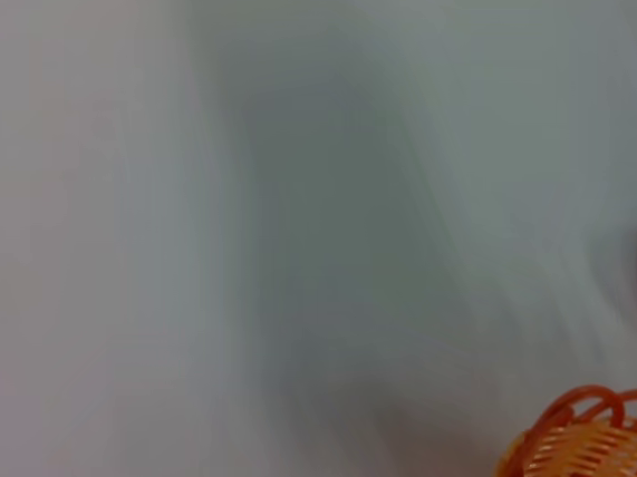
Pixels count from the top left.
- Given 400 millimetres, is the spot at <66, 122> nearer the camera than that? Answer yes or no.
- yes
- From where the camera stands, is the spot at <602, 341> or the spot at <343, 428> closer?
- The spot at <343, 428>, by the look of it.
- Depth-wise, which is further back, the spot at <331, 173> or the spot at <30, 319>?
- the spot at <331, 173>
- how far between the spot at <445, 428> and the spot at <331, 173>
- Somewhere around 113 millimetres.
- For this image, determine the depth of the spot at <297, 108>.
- Depth: 288 millimetres.
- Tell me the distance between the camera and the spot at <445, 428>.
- Maybe 270 millimetres.
